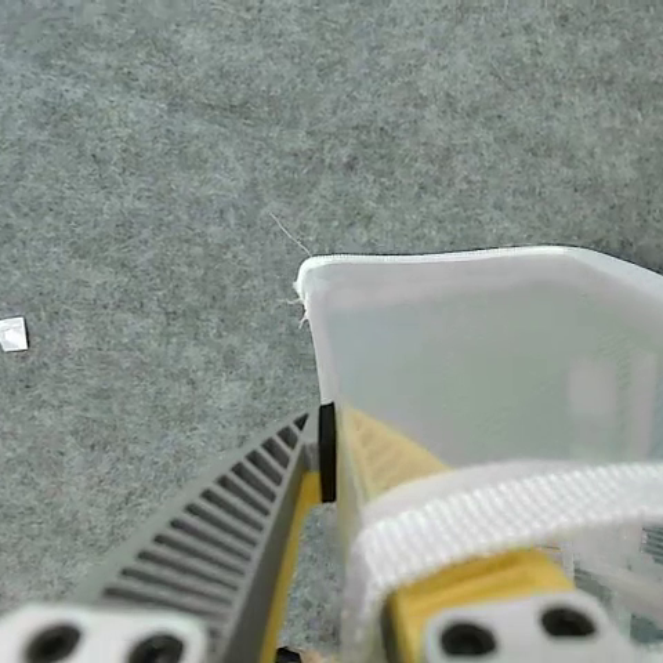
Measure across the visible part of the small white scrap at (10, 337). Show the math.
True size ≈ 1.5 cm
Edge pixels: (8, 318), (13, 352)
Apparent size = √((13 − 8)² + (352 − 318)²) = 34 px
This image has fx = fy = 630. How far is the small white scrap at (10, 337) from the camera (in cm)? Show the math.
Distance from the camera = focal length × true size ÷ apparent size = 630 × 1.5 ÷ 34 = 27.8 cm
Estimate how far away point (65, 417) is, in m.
0.270
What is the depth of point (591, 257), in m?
0.244
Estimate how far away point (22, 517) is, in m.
0.272
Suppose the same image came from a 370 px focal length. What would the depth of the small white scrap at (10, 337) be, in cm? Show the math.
Distance from the camera = focal length × true size ÷ apparent size = 370 × 1.5 ÷ 34 = 16.3 cm
